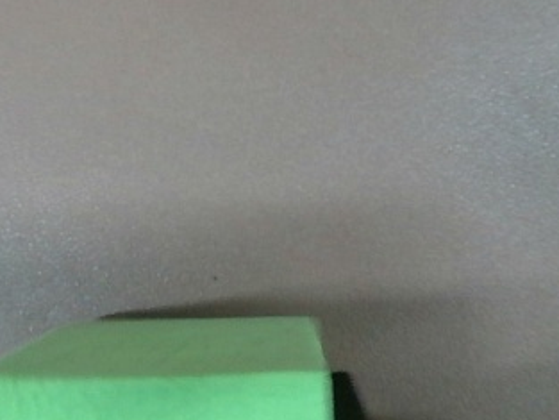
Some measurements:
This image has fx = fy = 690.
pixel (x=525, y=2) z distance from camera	16.4 centimetres
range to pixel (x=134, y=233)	17.7 centimetres
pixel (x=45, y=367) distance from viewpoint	11.9 centimetres
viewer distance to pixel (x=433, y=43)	16.7 centimetres
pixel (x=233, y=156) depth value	17.3 centimetres
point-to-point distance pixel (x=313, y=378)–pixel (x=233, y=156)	7.5 centimetres
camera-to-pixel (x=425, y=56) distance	16.7 centimetres
